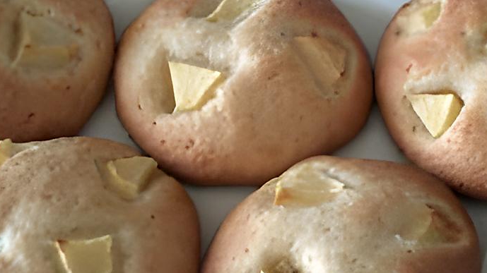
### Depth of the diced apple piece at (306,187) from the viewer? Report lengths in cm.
34.1 cm

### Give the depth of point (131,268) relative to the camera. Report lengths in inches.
13.1 in

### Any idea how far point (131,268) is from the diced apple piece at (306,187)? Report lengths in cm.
5.5 cm

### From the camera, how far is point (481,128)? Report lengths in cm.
34.4 cm

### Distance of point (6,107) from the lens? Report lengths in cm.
36.7 cm

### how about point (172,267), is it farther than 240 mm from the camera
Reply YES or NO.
YES

